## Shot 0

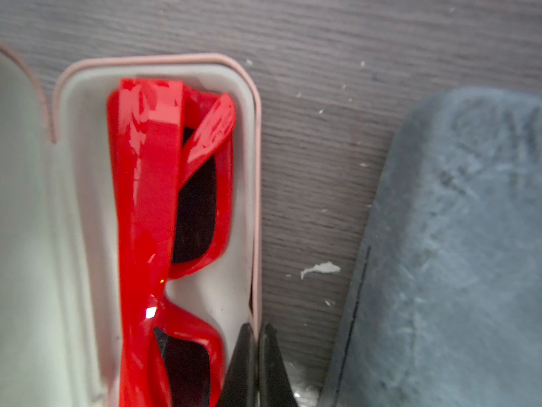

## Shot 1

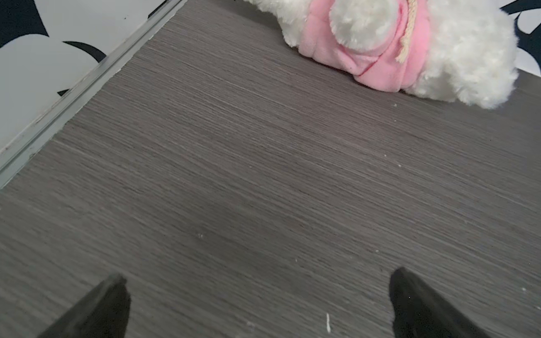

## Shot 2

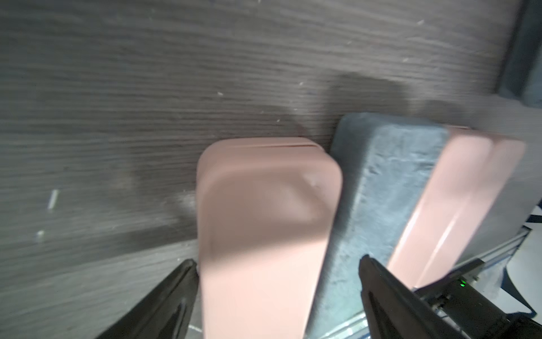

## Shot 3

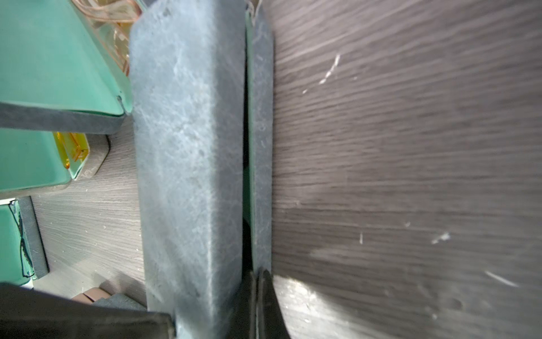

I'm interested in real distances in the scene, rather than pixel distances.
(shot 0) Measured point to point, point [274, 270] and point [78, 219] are 7.9 cm apart.
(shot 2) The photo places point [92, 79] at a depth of 6.6 cm.
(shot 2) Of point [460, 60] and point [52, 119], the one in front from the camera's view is point [52, 119].
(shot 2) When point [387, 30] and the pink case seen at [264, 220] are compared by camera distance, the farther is point [387, 30].
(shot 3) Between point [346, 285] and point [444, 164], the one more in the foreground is point [444, 164].
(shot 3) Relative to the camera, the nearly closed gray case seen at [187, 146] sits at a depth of 7.5 cm.
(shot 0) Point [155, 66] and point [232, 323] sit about 9.4 cm from each other.
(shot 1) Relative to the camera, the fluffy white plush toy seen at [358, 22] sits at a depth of 23.8 cm.
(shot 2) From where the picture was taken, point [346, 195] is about 9.8 cm away.
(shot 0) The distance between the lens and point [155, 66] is 7.9 cm.
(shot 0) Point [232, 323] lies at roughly 9.1 cm from the camera.
